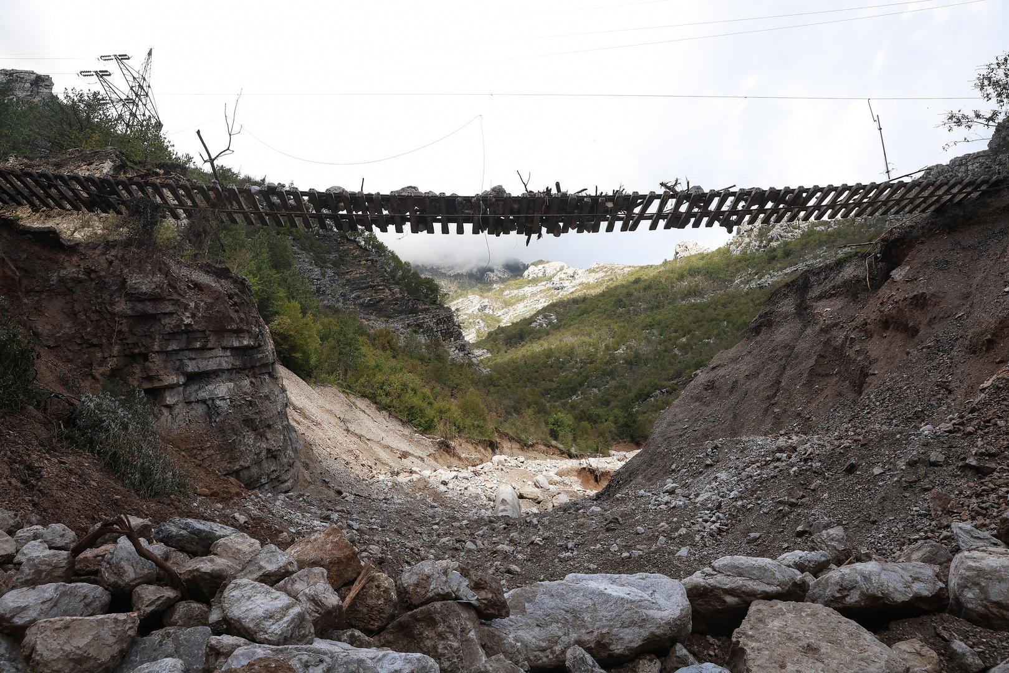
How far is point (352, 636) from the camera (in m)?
3.219
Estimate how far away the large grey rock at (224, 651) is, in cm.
262.7
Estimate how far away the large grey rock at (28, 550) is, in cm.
314.8
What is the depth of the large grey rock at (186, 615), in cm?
304.1
